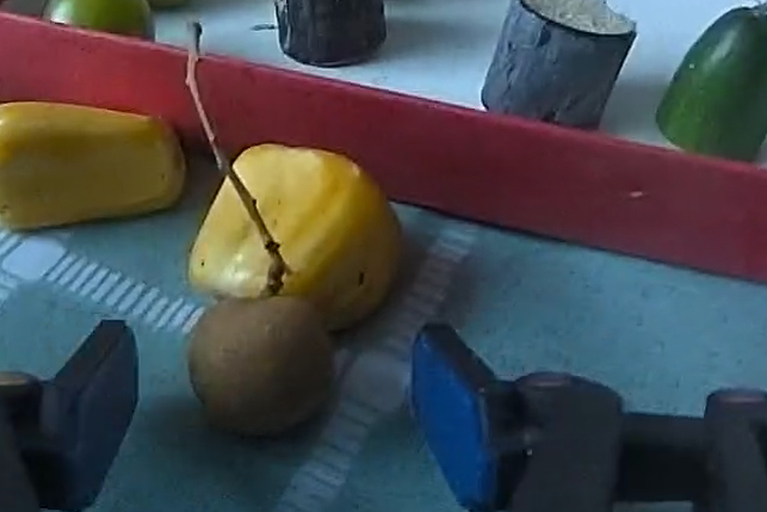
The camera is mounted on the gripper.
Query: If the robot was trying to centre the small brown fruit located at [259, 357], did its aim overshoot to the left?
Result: no
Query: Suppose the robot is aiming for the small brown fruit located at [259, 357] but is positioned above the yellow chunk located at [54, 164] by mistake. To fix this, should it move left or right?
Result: right
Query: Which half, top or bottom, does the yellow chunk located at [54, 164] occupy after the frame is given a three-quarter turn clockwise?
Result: bottom
